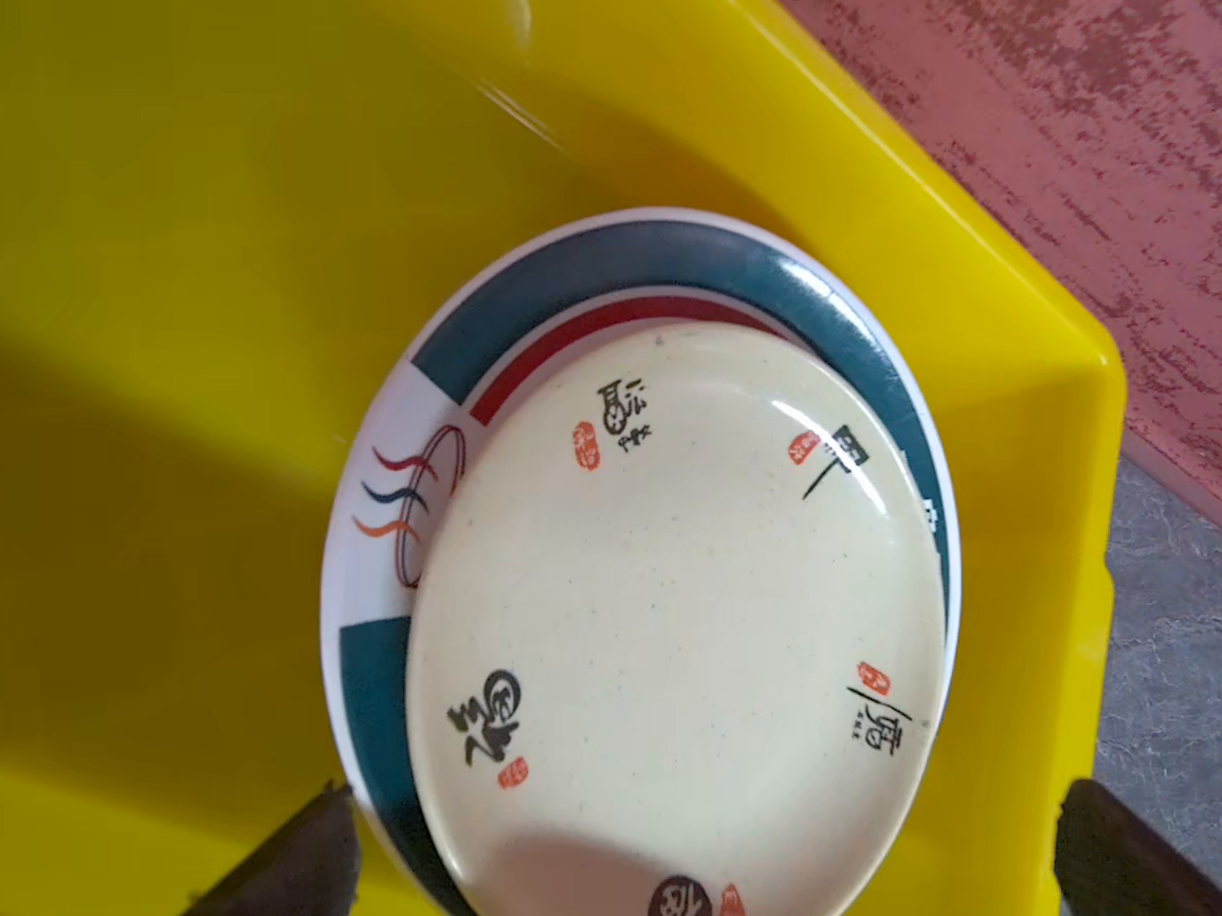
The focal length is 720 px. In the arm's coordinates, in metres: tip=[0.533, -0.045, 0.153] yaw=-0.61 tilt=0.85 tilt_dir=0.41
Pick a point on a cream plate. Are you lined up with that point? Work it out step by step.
Cream plate: pixel (680, 658)
Spot straight below the gripper: (515, 736)
Gap right in the image ≈ 0.041 m
Gap up in the image ≈ 0.015 m
Image right, in the arm's axes = (cos(yaw), sin(yaw)) = (cos(-0.61), sin(-0.61)) = (0.820, -0.573)
Image up, in the arm's axes = (-sin(yaw), cos(yaw)) = (0.573, 0.820)
Move = gap right × image right + gap up × image up = 0.041 × (0.820, -0.573) + 0.015 × (0.573, 0.820) = (0.042, -0.011) m
Target = tip + move = (0.533, -0.045) + (0.042, -0.011) = (0.575, -0.056) m
Distance to move = √(0.042² + (-0.011)²) = 0.043 m
Lined up (within 0.02 m)? 0.043 ≥ 0.02, so no
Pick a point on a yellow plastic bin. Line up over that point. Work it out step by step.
Yellow plastic bin: pixel (141, 230)
Spot straight below the gripper: (515, 736)
Gap right in the image ≈ -0.091 m
Gap up in the image ≈ 0.120 m
Image right, in the arm's axes = (cos(yaw), sin(yaw)) = (cos(-0.61), sin(-0.61)) = (0.820, -0.573)
Image up, in the arm's axes = (-sin(yaw), cos(yaw)) = (0.573, 0.820)
Move = gap right × image right + gap up × image up = -0.091 × (0.820, -0.573) + 0.120 × (0.573, 0.820) = (-0.006, 0.151) m
Target = tip + move = (0.533, -0.045) + (-0.006, 0.151) = (0.527, 0.106) m
Distance to move = √((-0.006)² + 0.151²) = 0.151 m
Lined up before the move (within 0.02 m)? 0.151 ≥ 0.02, so no
